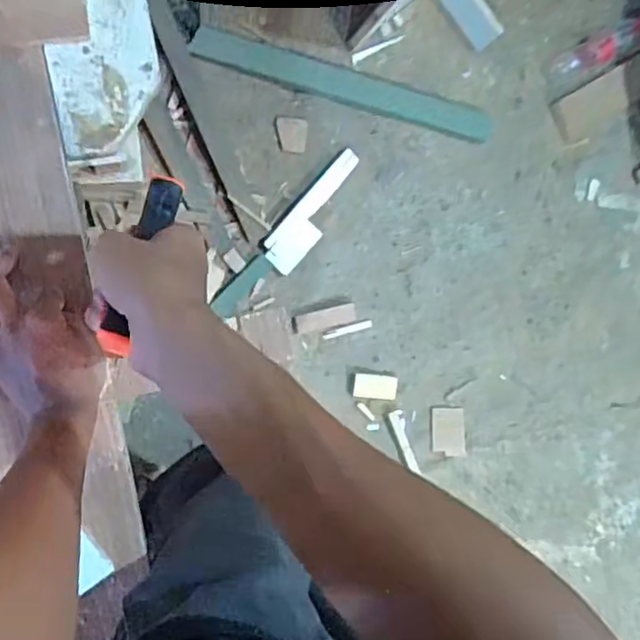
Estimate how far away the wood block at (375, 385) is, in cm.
133.7
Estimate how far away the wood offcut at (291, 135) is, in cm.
125.8
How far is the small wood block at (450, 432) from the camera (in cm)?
137.6
